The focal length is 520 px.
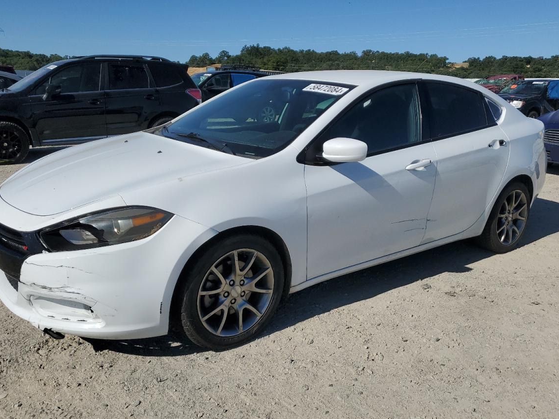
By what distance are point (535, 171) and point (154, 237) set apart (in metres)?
3.73

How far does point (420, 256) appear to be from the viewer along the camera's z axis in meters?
4.79

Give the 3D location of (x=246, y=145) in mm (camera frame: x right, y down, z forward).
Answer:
(-215, -420, 3406)

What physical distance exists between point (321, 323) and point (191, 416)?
1.21m

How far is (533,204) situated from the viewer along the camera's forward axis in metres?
6.76

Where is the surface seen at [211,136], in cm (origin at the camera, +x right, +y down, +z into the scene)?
(-49, -52, 367)

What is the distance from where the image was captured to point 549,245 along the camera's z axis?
515cm

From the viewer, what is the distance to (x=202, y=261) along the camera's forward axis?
111 inches

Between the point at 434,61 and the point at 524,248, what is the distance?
3220cm

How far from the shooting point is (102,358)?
2.97 metres

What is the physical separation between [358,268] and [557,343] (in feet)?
4.42

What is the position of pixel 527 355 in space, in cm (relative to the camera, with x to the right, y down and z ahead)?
(153, 90, 319)

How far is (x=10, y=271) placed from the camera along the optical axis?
109 inches

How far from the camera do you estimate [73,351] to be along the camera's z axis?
3023 mm

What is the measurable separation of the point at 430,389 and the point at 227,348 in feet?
3.88

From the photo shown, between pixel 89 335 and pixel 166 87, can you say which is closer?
pixel 89 335

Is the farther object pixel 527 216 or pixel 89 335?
pixel 527 216

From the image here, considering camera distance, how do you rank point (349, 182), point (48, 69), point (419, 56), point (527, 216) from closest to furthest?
point (349, 182), point (527, 216), point (48, 69), point (419, 56)

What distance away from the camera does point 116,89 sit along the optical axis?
907 centimetres

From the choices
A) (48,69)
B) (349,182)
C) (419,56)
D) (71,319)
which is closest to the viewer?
(71,319)

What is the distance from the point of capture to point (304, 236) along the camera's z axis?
3.23m

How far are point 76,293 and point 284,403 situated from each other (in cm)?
121
